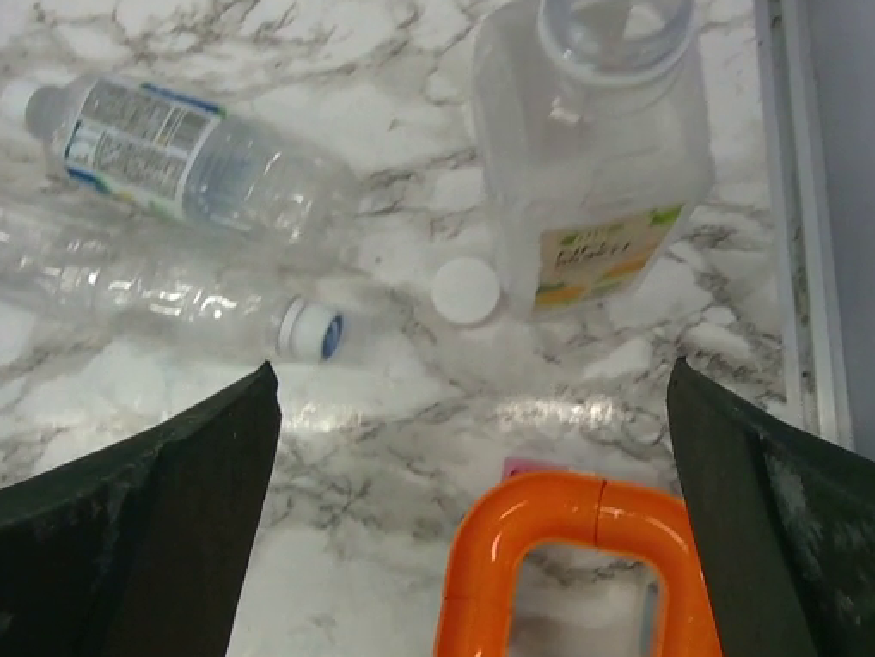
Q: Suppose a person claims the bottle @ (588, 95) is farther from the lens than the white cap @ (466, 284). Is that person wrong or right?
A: wrong
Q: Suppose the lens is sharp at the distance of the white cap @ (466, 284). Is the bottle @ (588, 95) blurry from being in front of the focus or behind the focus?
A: in front of the focus
